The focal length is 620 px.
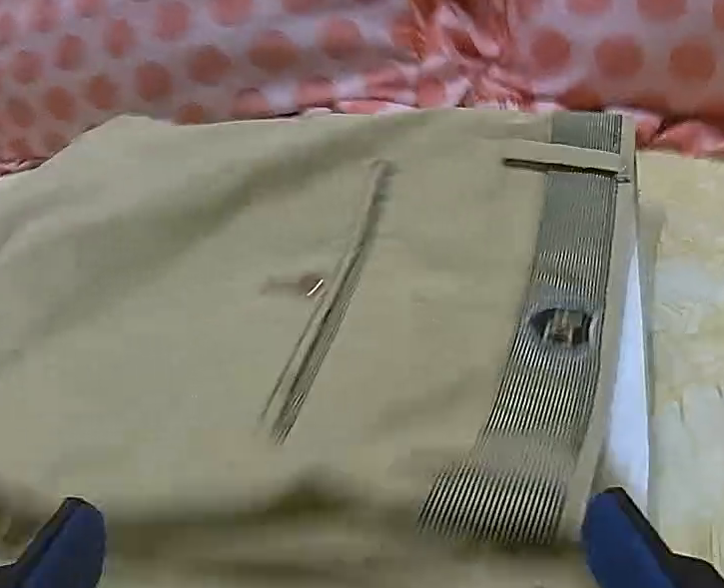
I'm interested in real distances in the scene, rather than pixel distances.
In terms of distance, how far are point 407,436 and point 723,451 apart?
0.308 ft

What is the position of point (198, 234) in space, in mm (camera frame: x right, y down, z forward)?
(-65, -24, 237)

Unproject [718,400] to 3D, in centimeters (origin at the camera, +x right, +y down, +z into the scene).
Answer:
(10.9, 3.1, 16.3)

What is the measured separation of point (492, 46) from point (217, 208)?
8.77 inches

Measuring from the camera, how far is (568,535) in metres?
0.117

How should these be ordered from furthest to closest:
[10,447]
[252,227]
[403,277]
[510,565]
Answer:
1. [252,227]
2. [403,277]
3. [10,447]
4. [510,565]

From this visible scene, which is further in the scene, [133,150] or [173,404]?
[133,150]

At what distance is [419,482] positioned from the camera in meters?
0.127

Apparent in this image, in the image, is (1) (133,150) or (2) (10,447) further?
(1) (133,150)

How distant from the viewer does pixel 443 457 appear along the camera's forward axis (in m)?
0.133

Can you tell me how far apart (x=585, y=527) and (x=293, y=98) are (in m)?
0.327

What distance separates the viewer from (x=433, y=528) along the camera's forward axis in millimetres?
124

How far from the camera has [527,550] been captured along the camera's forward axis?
120 millimetres

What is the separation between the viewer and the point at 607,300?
17.0cm

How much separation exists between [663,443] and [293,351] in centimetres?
11.2

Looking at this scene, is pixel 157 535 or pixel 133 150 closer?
pixel 157 535

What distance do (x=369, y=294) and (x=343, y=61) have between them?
0.729 ft

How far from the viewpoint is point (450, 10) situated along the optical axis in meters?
0.364

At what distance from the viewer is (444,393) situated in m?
0.155

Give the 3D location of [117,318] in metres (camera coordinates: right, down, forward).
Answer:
(-0.089, 0.008, 0.212)

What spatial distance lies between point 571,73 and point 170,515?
0.322m

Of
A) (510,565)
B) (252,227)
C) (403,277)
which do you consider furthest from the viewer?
(252,227)

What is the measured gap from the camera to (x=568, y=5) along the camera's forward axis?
0.323m
